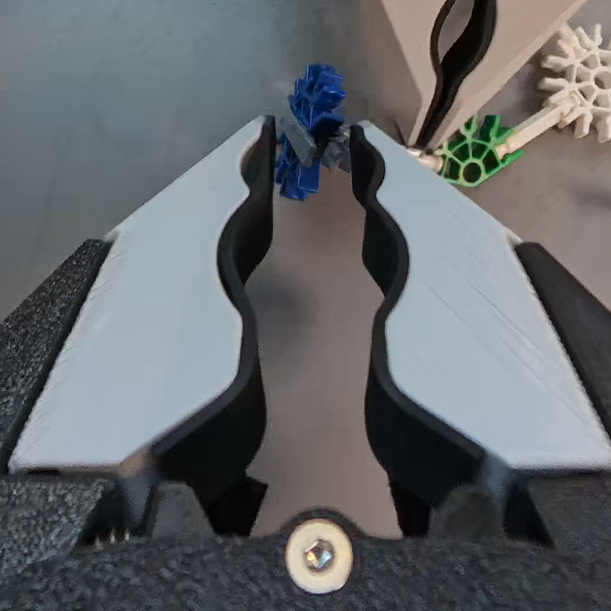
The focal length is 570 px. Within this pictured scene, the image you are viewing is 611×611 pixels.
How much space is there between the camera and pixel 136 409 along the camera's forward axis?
7.4 centimetres

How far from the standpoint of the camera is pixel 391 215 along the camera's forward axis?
101 mm

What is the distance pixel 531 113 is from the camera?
17.9 cm

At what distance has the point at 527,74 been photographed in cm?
17.8

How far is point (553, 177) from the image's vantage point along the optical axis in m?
0.179

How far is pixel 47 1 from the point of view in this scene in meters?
0.166

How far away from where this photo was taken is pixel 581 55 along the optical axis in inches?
6.74

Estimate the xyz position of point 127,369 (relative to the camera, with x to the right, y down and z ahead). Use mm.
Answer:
(-23, 7, 78)

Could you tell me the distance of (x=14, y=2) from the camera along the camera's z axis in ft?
0.543

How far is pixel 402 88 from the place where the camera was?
5.40 inches
